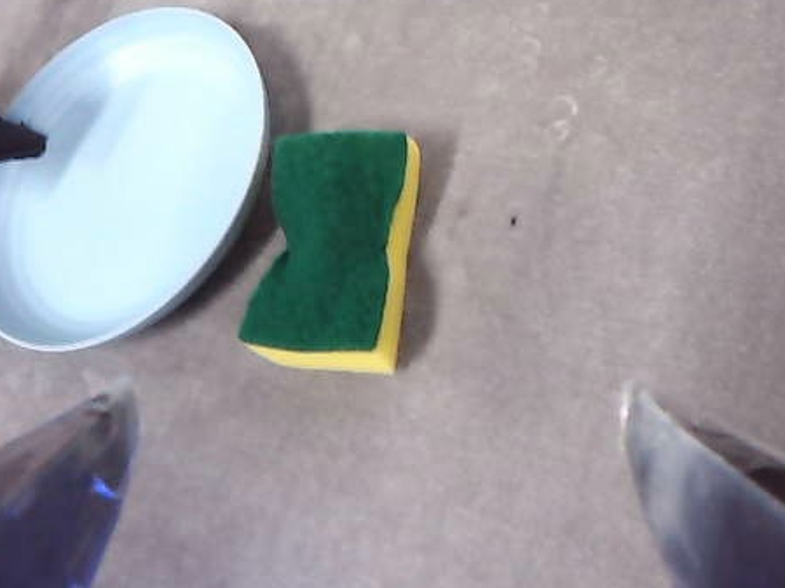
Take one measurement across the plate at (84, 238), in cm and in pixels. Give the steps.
Physical span ~ 19.7 cm
Edge pixels: (24, 346), (210, 16)
Span in pixels = sqrt((210 - 24)**2 + (346 - 16)**2) = 379 px
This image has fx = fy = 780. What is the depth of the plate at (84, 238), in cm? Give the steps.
Depth = focal length * physical span / span in pixels = 780 * 19.7 / 379 = 40.5 cm
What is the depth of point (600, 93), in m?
0.34
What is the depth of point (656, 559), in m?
0.08
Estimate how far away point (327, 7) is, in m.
0.43
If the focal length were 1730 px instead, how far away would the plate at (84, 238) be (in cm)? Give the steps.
Depth = focal length * physical span / span in pixels = 1730 * 19.7 / 379 = 89.9 cm
